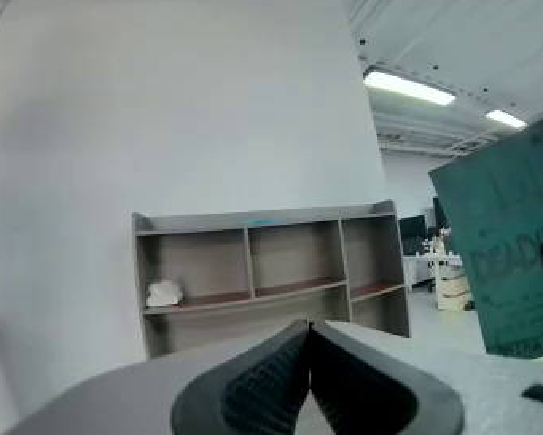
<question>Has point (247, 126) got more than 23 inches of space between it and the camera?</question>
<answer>yes</answer>
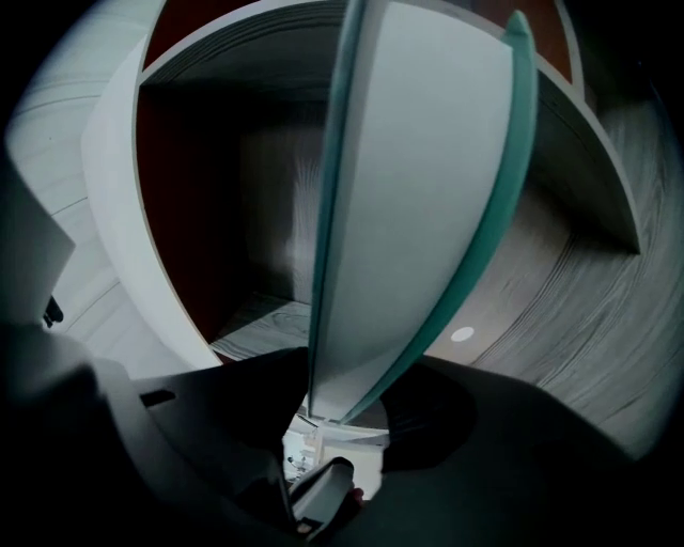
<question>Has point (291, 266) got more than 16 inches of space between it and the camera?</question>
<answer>no</answer>
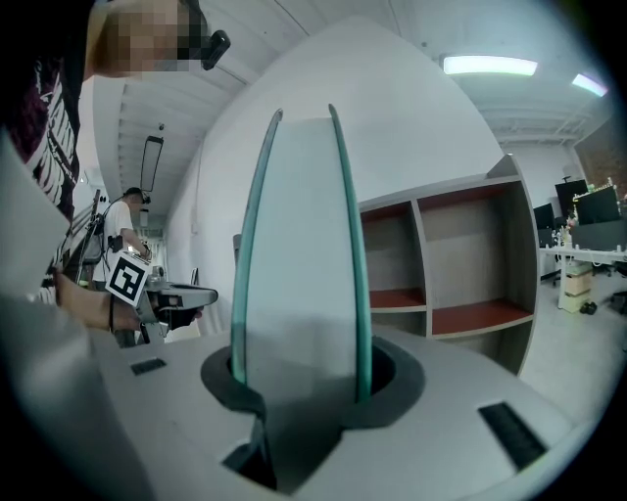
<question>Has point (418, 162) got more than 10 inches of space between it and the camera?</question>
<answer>yes</answer>
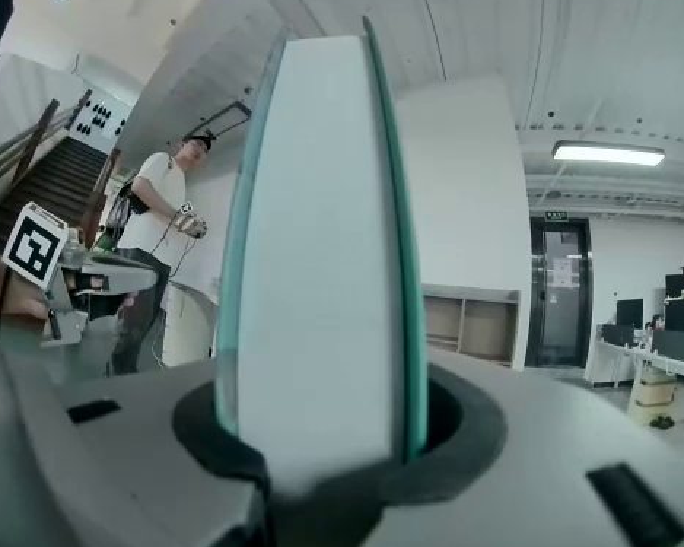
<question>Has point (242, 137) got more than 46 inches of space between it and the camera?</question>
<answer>yes</answer>
